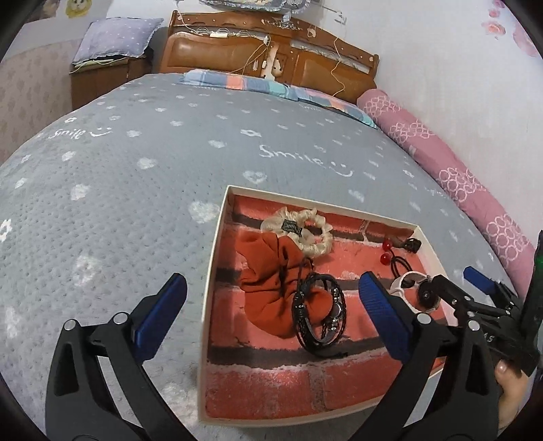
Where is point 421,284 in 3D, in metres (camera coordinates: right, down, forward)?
(0.200, 0.092, 0.217)

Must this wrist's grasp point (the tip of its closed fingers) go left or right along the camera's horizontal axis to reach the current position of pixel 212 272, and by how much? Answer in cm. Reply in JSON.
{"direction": "left", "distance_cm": 4.9}

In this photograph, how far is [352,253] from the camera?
261 millimetres

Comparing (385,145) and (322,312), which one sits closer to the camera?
(322,312)

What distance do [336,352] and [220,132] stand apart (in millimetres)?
484

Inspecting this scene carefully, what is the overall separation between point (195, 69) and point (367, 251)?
1569 mm

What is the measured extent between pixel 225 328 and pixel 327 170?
0.383m

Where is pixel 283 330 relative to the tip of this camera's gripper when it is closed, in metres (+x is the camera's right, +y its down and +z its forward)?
(0.010, 0.053, 0.015)

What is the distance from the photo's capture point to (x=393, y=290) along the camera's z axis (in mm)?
207

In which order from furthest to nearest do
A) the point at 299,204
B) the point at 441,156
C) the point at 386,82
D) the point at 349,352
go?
the point at 386,82 → the point at 441,156 → the point at 299,204 → the point at 349,352

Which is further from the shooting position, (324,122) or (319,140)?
(324,122)

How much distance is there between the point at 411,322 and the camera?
62mm

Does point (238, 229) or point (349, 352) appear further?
point (238, 229)

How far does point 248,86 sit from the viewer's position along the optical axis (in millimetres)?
1017

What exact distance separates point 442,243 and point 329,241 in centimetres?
33.8

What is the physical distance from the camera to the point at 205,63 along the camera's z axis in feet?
3.770

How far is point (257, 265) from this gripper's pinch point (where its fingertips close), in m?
0.031

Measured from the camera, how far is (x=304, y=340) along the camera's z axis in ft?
0.480

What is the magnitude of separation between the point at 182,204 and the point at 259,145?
0.860 feet

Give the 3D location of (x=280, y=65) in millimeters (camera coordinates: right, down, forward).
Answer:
(69, -1127, 1280)

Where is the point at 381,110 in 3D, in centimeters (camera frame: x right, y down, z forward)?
(77.7, -75.0, 120.3)

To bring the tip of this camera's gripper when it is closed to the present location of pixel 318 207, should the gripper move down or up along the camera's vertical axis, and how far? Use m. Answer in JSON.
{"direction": "up", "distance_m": 0.047}

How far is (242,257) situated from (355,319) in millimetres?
138

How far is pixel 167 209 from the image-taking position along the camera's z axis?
0.786ft

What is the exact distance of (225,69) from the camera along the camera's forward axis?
1198mm

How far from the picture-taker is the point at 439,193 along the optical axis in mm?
627

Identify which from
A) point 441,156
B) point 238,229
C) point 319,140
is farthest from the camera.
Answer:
point 441,156
